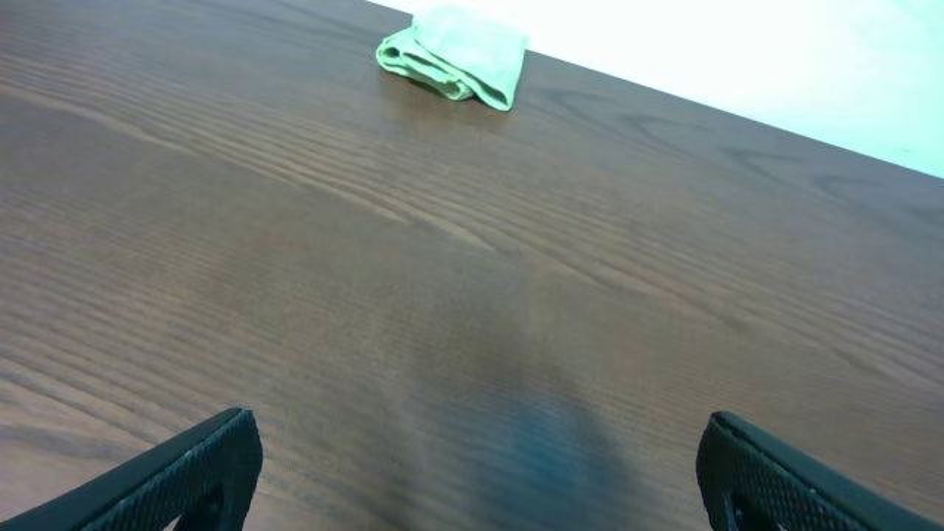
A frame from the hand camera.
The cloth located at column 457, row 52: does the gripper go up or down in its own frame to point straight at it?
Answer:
The gripper should go up.
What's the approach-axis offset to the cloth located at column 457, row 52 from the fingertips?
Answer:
409 mm from the fingertips.
